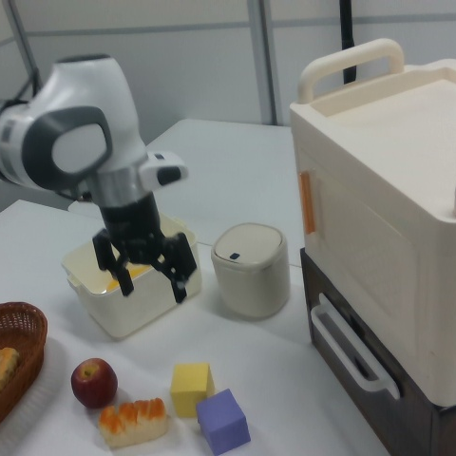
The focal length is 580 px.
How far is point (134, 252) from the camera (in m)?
0.794
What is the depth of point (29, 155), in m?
0.616
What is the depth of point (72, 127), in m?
0.625
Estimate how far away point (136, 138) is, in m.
0.711
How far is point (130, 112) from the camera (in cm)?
69.1
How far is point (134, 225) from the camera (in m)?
0.744
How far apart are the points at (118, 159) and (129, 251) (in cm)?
14.9
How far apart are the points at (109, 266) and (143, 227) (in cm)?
12.1
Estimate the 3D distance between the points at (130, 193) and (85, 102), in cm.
12.8
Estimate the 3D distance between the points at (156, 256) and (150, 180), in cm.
11.2
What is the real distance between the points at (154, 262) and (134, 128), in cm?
18.5
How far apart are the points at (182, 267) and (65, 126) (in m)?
0.251
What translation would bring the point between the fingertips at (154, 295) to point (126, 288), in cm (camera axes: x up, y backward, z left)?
1.0, -1.4, 4.1
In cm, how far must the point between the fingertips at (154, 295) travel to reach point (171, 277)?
6.7
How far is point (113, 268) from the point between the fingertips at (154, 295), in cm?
7.2
